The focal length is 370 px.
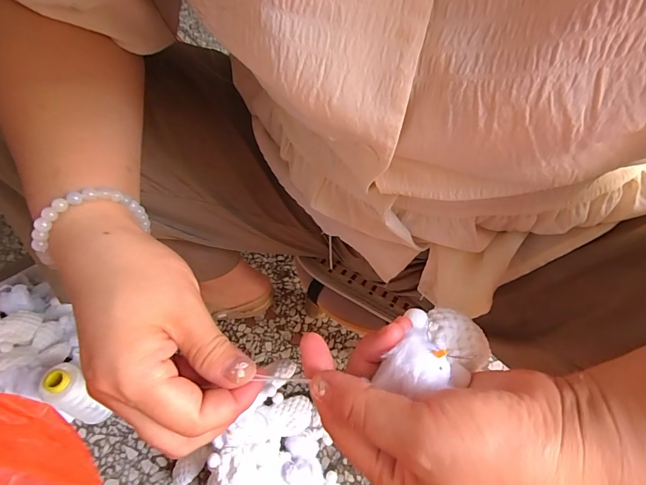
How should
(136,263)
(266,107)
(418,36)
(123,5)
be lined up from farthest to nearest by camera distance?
(266,107) → (123,5) → (136,263) → (418,36)

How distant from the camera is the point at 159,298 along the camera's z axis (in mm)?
167

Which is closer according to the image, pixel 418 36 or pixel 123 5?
pixel 418 36

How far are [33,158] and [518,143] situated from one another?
9.06 inches

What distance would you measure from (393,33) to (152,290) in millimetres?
150

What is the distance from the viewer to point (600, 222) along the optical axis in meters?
0.24

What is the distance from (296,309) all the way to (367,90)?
0.48m

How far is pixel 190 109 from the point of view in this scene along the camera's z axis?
316 mm

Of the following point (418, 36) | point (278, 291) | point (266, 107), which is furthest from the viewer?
point (278, 291)

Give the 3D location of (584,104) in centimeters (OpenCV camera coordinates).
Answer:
(9.0, -4.8, 12.9)

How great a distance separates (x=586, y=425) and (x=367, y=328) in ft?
0.97

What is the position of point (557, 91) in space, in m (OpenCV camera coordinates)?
(0.081, -0.053, 0.130)

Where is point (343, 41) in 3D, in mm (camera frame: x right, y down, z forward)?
(9, -84, 156)

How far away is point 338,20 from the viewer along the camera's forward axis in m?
0.15

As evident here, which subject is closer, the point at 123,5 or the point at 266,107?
the point at 123,5

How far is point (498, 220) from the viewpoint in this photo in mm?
237

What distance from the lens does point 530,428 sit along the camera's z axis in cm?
13.4

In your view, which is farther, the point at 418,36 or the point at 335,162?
the point at 335,162

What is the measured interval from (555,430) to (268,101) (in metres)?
0.27

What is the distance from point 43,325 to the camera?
20.08 inches

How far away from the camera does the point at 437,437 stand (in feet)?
0.43

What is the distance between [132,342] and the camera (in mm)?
157

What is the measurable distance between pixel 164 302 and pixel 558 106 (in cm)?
17.5
